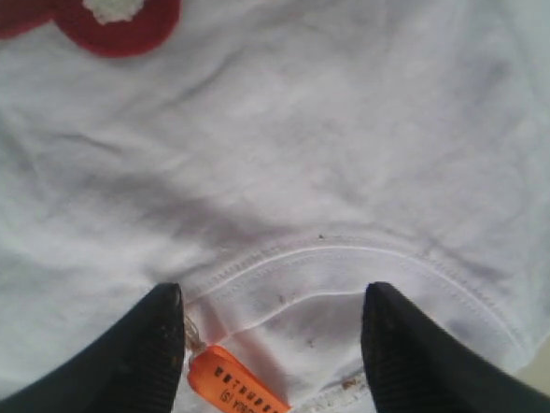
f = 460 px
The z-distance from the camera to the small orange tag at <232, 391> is 14.5 cm.
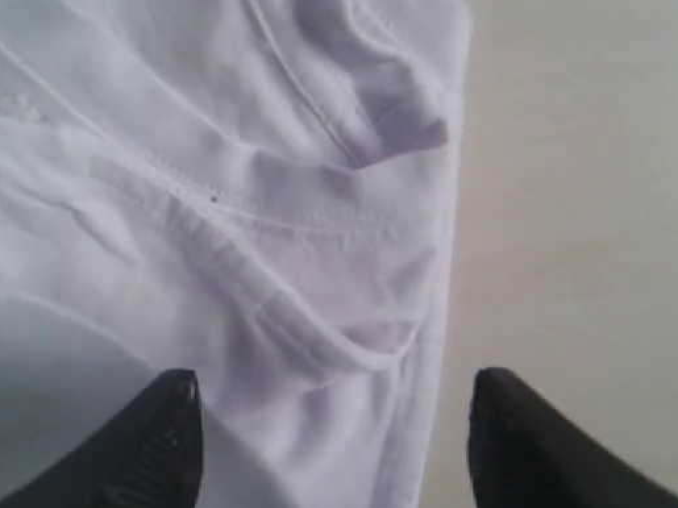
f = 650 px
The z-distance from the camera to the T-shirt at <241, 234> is 16.1 cm.
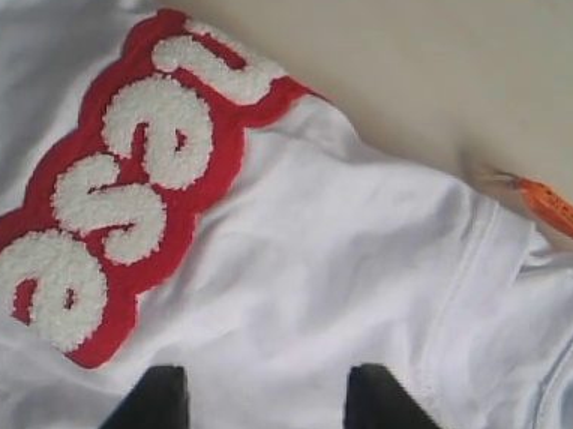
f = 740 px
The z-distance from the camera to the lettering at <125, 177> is 27.5 cm.
